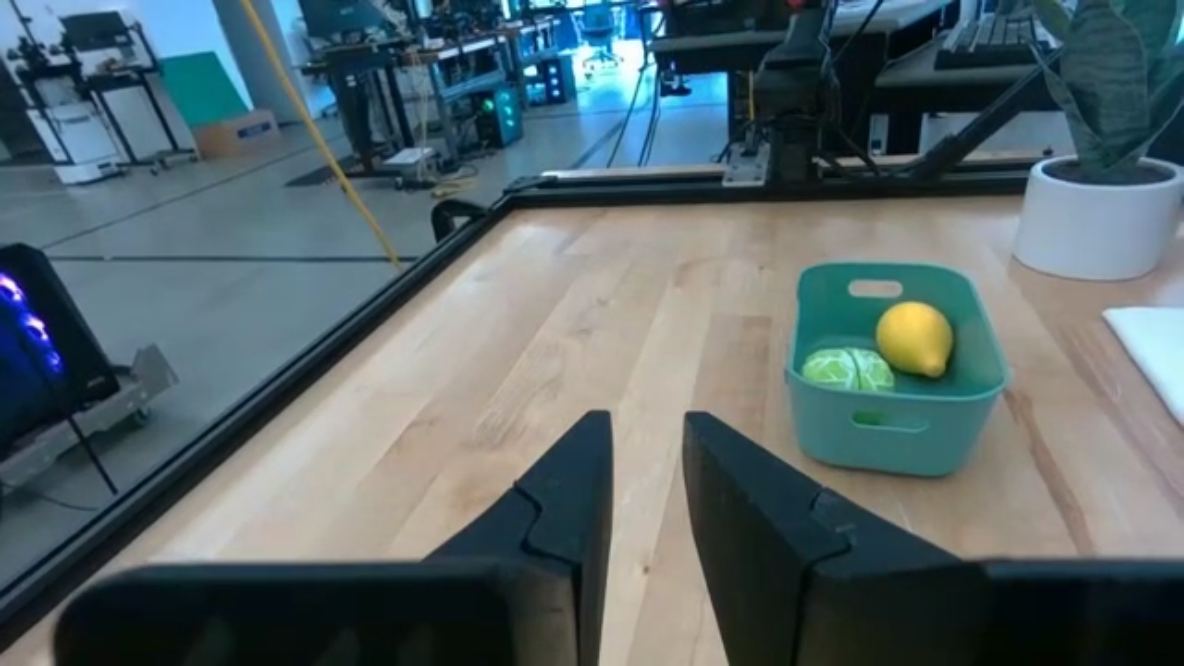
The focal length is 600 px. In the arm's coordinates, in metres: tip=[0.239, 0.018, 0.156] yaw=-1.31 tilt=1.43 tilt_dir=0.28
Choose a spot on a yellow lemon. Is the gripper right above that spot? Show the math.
Yellow lemon: pixel (914, 333)
Spot straight below the gripper: below the picture
Gap right in the picture ≈ 0.172 m
Gap up in the picture ≈ 0.241 m
Picture right, in the arm's axes = (cos(yaw), sin(yaw)) = (cos(-1.31), sin(-1.31)) = (0.258, -0.966)
Picture up, in the arm's axes = (-sin(yaw), cos(yaw)) = (0.966, 0.258)
Move = gap right * picture right + gap up * picture up = 0.172 * (0.258, -0.966) + 0.241 * (0.966, 0.258) = (0.277, -0.104) m
New position = tip + move = (0.239, 0.018) + (0.277, -0.104) = (0.516, -0.086) m
Distance to move = sqrt(0.277^2 + (-0.104)^2) = 0.296 m
Lined up (within 0.02 m)? 0.296 >= 0.02, so no
